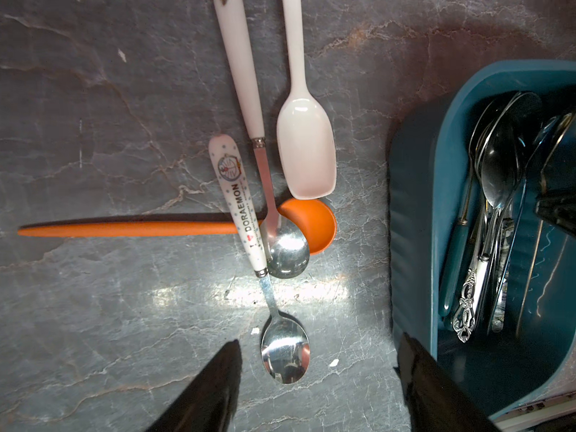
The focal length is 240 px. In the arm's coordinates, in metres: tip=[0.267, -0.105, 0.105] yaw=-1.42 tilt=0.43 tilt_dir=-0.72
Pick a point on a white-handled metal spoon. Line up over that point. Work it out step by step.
White-handled metal spoon: pixel (289, 250)
Where the gripper would land: (282, 268)
Offset right in the picture ≈ 0.005 m
Offset up in the picture ≈ 0.013 m
Picture right, in the arm's axes = (cos(yaw), sin(yaw)) = (cos(-1.42), sin(-1.42)) = (0.150, -0.989)
Picture up, in the arm's axes = (-sin(yaw), cos(yaw)) = (0.989, 0.150)
Move = offset right × picture right + offset up × picture up = 0.005 × (0.150, -0.989) + 0.013 × (0.989, 0.150) = (0.014, -0.003) m
Target = tip + move = (0.267, -0.105) + (0.014, -0.003) = (0.281, -0.108) m
Length of the move = √(0.014² + (-0.003)²) = 0.014 m
Already lined up (within 0.02 m)? 0.014 < 0.02, so yes
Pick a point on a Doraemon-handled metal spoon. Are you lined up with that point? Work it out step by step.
Doraemon-handled metal spoon: pixel (284, 355)
Where the gripper would land: (282, 268)
Offset right in the picture ≈ -0.001 m
Offset up in the picture ≈ -0.065 m
Picture right, in the arm's axes = (cos(yaw), sin(yaw)) = (cos(-1.42), sin(-1.42)) = (0.150, -0.989)
Picture up, in the arm's axes = (-sin(yaw), cos(yaw)) = (0.989, 0.150)
Move = offset right × picture right + offset up × picture up = -0.001 × (0.150, -0.989) + (-0.065) × (0.989, 0.150) = (-0.064, -0.009) m
Target = tip + move = (0.267, -0.105) + (-0.064, -0.009) = (0.203, -0.114) m
Length of the move = √((-0.064)² + (-0.009)²) = 0.065 m
Lined up (within 0.02 m)? 0.065 ≥ 0.02, so no
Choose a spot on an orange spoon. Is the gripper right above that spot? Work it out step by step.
Orange spoon: pixel (128, 227)
Where the gripper would land: (282, 268)
Offset right in the picture ≈ -0.088 m
Offset up in the picture ≈ 0.035 m
Picture right, in the arm's axes = (cos(yaw), sin(yaw)) = (cos(-1.42), sin(-1.42)) = (0.150, -0.989)
Picture up, in the arm's axes = (-sin(yaw), cos(yaw)) = (0.989, 0.150)
Move = offset right × picture right + offset up × picture up = -0.088 × (0.150, -0.989) + 0.035 × (0.989, 0.150) = (0.021, 0.092) m
Target = tip + move = (0.267, -0.105) + (0.021, 0.092) = (0.288, -0.013) m
Length of the move = √(0.021² + 0.092²) = 0.094 m
Lined up (within 0.02 m)? 0.094 ≥ 0.02, so no
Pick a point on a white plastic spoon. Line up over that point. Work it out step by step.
White plastic spoon: pixel (305, 157)
Where the gripper would land: (282, 268)
Offset right in the picture ≈ 0.017 m
Offset up in the picture ≈ 0.072 m
Picture right, in the arm's axes = (cos(yaw), sin(yaw)) = (cos(-1.42), sin(-1.42)) = (0.150, -0.989)
Picture up, in the arm's axes = (-sin(yaw), cos(yaw)) = (0.989, 0.150)
Move = offset right × picture right + offset up × picture up = 0.017 × (0.150, -0.989) + 0.072 × (0.989, 0.150) = (0.074, -0.006) m
Target = tip + move = (0.267, -0.105) + (0.074, -0.006) = (0.341, -0.111) m
Length of the move = √(0.074² + (-0.006)²) = 0.074 m
Already lined up (within 0.02 m)? 0.074 ≥ 0.02, so no
